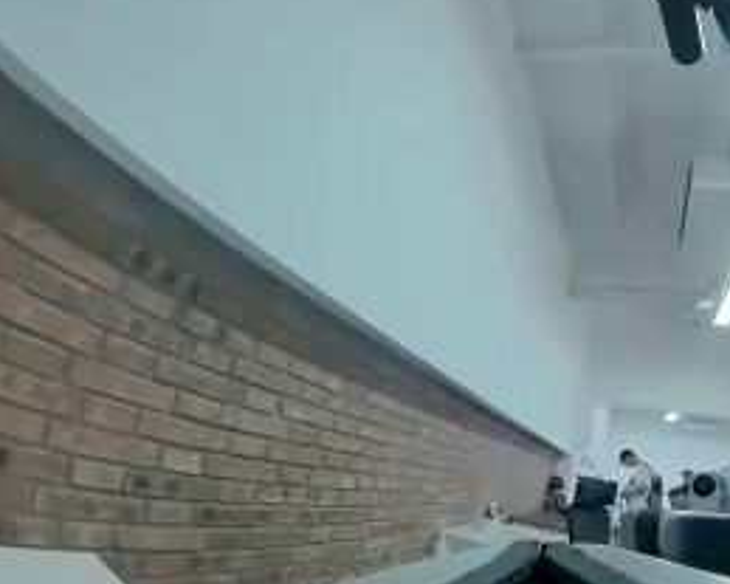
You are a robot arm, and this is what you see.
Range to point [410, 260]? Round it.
1.4 m
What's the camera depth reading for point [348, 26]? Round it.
1.1 m
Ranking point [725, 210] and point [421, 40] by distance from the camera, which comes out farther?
point [725, 210]
